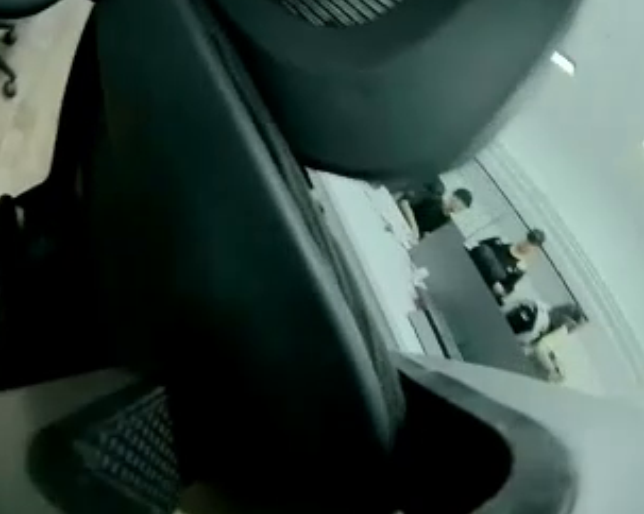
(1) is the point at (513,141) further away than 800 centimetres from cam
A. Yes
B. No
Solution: B.
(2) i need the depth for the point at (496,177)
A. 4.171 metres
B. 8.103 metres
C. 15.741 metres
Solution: A.
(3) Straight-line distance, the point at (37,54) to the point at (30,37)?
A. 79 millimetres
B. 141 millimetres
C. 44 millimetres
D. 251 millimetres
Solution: B.
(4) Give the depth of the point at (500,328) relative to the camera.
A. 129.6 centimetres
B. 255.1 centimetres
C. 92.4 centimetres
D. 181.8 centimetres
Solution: A.
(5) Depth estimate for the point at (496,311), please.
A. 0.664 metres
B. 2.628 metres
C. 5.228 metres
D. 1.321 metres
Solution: D.
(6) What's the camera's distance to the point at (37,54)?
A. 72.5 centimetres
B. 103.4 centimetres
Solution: B.
